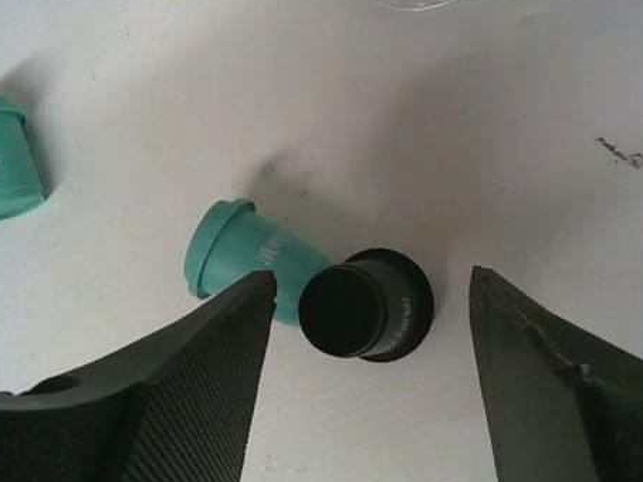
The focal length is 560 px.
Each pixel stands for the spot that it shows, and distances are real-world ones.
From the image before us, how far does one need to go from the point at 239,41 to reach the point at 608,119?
136 millimetres

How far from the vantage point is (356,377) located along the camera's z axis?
191 millimetres

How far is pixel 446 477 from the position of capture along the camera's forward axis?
17.9 centimetres

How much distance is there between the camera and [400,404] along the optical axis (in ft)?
0.608

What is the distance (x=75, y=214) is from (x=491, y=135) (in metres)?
0.167

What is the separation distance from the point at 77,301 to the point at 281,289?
0.103 metres

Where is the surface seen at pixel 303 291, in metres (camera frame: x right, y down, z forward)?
(-0.005, 0.014, 0.157)

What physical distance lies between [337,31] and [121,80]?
0.093m

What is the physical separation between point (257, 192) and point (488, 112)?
8.7cm

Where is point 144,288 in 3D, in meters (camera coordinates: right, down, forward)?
(-0.068, 0.018, 0.222)

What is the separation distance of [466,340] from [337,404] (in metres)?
0.050

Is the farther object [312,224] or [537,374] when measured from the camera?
[312,224]

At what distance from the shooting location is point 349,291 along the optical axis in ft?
0.496

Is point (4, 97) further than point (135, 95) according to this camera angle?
Yes

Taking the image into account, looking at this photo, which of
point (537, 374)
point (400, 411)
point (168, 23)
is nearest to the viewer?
point (537, 374)

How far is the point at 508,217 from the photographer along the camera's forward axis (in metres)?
0.176

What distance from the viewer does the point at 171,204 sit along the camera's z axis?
0.722 ft

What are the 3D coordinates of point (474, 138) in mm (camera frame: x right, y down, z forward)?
(51, -34, 181)

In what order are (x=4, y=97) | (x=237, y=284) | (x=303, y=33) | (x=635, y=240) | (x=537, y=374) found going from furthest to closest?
(x=4, y=97) > (x=303, y=33) > (x=635, y=240) > (x=237, y=284) > (x=537, y=374)

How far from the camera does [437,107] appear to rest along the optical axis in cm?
18.6

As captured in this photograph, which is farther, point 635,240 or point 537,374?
point 635,240

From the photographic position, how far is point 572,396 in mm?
70

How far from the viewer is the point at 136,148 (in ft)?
0.745
